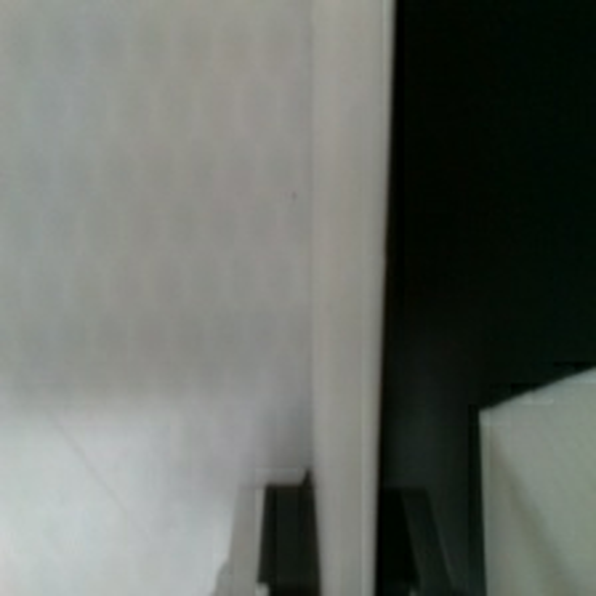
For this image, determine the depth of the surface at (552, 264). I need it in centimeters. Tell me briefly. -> The camera is 10.1 centimeters from the surface at (552, 264).
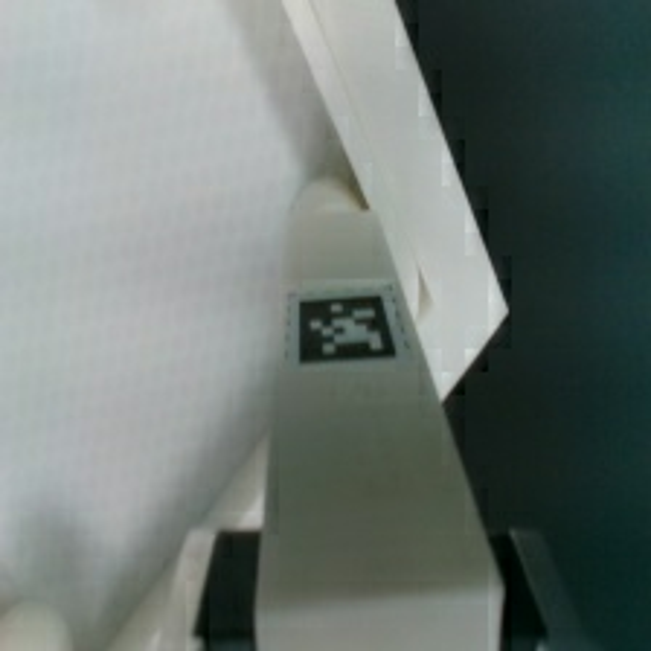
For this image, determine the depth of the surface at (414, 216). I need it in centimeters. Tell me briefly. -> The camera is 16.0 centimeters from the surface at (414, 216).
